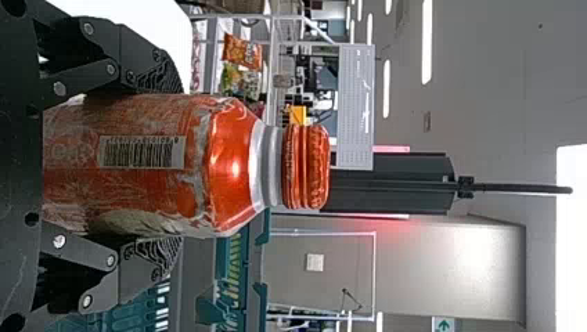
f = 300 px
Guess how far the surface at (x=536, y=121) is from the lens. Its depth is about 212.7 cm.
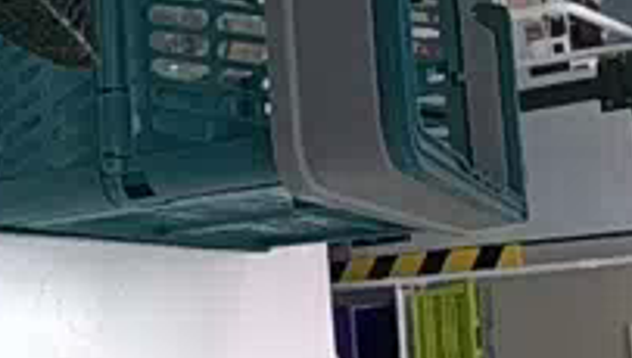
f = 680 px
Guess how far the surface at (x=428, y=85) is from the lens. Its depth is about 56.5 cm.
